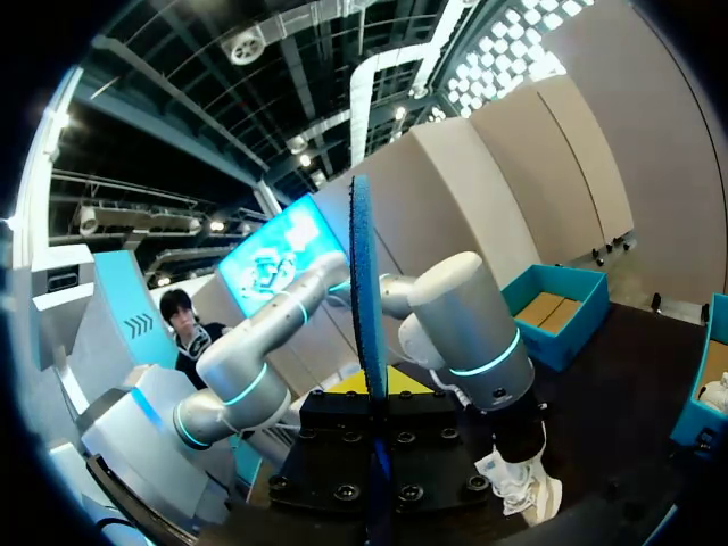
is the spot at (247,278) further away than 3 metres from cam
No
is the spot at (312,341) further away than 1 metre from cam
Yes
is the spot at (205,137) further away than 2 metres from cam
Yes
is the spot at (242,258) further away than 1.2 metres from cam
Yes
is the spot at (432,126) further away than 4 metres from cam
No
